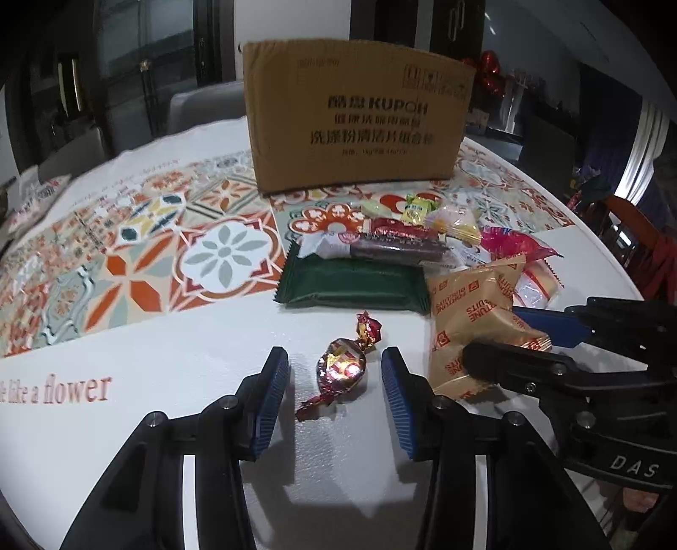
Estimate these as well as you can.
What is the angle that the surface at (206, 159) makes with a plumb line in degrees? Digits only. 90
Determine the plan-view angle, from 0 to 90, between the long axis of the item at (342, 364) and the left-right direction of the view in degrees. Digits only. 55
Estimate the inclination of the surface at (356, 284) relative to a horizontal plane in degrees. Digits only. 9
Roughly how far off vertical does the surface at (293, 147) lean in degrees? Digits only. 1
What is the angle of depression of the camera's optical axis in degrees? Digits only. 47
